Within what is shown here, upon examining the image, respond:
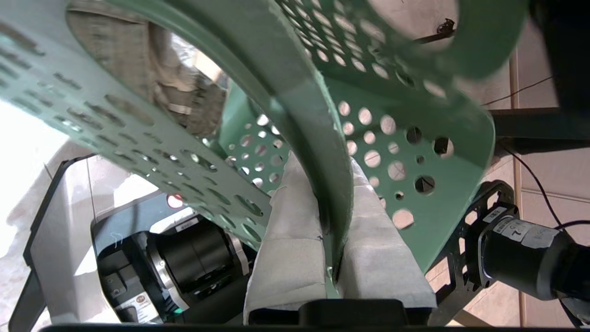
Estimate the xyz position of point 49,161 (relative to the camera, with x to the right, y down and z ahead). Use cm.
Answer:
(-54.6, -1.7, 66.1)

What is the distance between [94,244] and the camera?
19.78 inches

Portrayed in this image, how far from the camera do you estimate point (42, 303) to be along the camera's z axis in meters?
0.486

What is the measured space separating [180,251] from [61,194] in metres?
0.223

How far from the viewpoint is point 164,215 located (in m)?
0.558

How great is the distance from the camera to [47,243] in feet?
1.545

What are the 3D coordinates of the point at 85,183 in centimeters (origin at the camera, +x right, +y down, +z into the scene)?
(-34.0, 2.3, 48.1)

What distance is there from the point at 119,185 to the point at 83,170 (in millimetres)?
57

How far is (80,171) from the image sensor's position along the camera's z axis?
477 mm

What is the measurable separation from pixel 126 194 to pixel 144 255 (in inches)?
4.85

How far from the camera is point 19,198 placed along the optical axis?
0.643 m

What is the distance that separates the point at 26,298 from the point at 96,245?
0.125 meters

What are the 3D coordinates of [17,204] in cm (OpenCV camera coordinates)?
(-60.0, 7.8, 64.3)

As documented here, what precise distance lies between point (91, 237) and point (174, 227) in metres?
0.133

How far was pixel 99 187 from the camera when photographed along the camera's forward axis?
493 mm

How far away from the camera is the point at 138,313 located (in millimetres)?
545

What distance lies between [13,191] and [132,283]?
0.361 meters

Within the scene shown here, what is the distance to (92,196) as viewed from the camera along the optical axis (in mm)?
489
